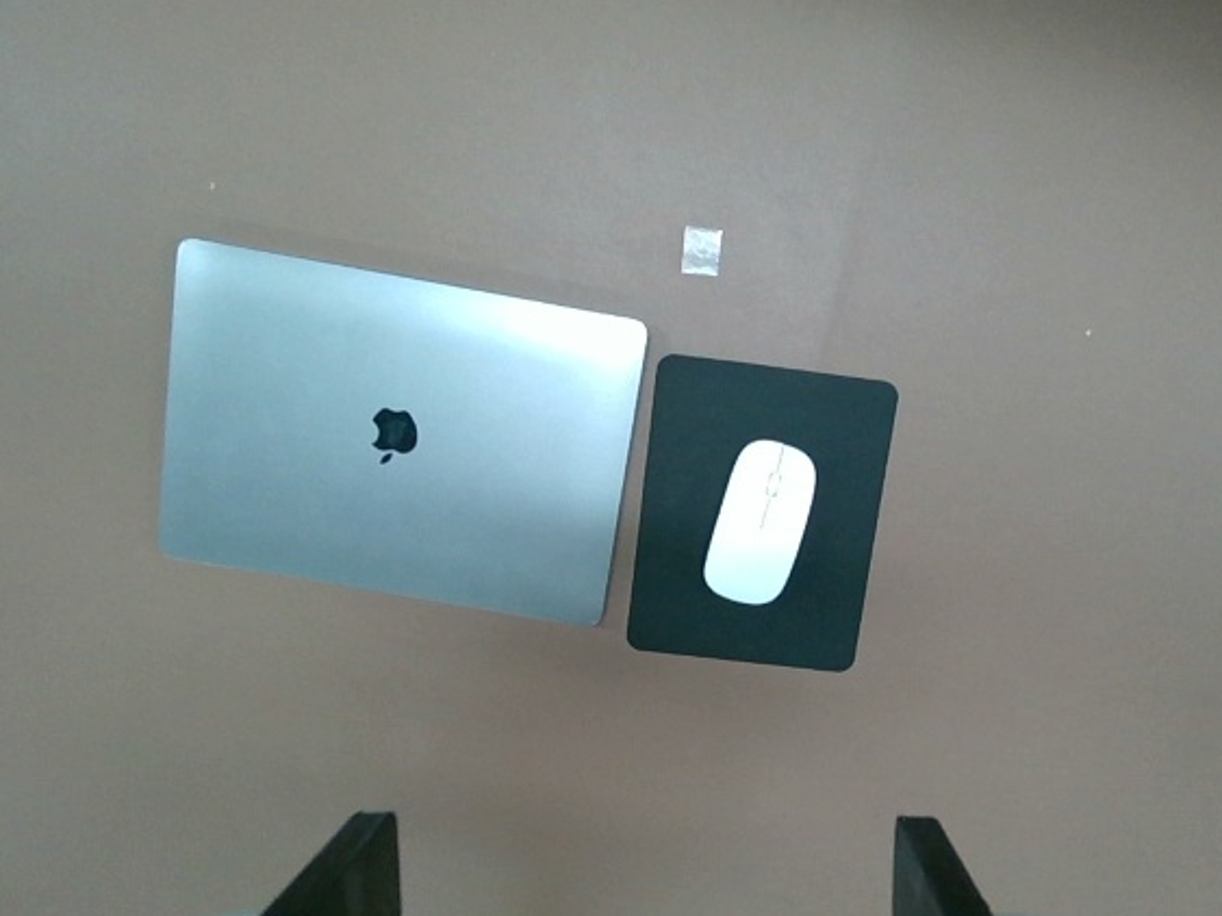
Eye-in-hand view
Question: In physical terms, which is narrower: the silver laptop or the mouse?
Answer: mouse

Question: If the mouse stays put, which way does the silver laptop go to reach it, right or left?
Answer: right

